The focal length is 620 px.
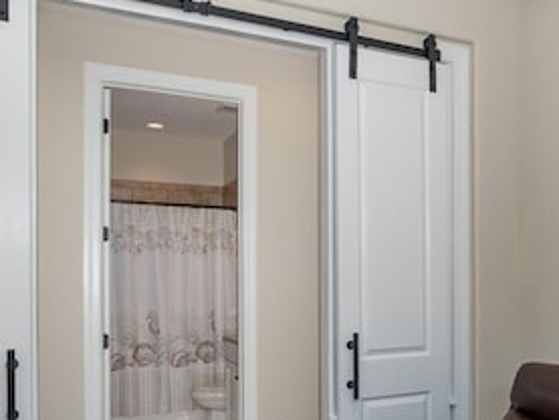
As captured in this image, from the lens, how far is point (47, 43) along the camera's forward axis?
3.73m

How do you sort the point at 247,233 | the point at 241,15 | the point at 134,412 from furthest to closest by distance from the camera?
the point at 134,412, the point at 247,233, the point at 241,15

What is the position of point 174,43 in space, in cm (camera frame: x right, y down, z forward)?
(-59, -96, 392)

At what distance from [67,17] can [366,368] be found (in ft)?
8.37

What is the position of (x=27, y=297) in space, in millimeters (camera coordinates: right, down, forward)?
(-882, 326, 2332)

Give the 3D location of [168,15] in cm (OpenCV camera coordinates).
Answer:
(-42, -77, 268)

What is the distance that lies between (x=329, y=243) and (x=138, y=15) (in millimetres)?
1209

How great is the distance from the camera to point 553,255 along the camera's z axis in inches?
113

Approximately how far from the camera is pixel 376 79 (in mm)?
2924

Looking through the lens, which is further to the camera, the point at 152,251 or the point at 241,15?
the point at 152,251

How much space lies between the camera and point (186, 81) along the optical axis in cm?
390

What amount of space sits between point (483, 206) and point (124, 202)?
3.43 meters

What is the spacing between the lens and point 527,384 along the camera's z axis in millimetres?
2379

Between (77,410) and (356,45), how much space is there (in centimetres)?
245

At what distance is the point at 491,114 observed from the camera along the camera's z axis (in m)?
3.13

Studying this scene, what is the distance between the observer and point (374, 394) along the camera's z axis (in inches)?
109

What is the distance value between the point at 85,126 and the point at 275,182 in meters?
1.13

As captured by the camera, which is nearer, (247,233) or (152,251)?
(247,233)

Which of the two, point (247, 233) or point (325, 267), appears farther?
point (247, 233)

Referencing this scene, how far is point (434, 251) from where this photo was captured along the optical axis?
2.95 meters

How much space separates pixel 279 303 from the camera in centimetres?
395

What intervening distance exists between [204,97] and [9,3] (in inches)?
63.6

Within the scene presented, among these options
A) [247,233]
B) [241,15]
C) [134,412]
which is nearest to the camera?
[241,15]
